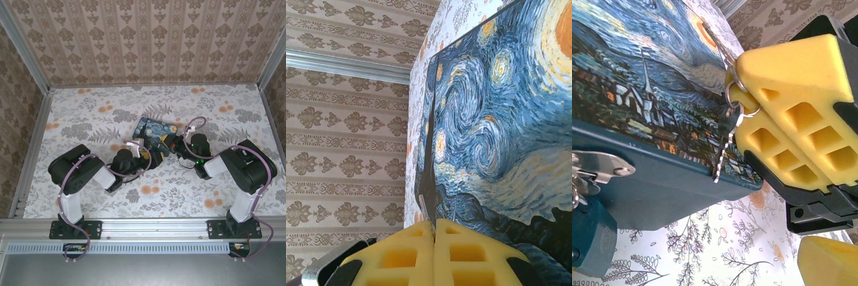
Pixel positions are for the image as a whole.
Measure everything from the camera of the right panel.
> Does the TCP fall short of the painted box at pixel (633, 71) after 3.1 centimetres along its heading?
No
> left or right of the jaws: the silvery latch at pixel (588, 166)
Looks like left.
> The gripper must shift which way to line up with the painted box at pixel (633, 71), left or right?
Pretty sure it's left.
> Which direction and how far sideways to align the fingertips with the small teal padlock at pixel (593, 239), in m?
My estimate is 0.032 metres left.
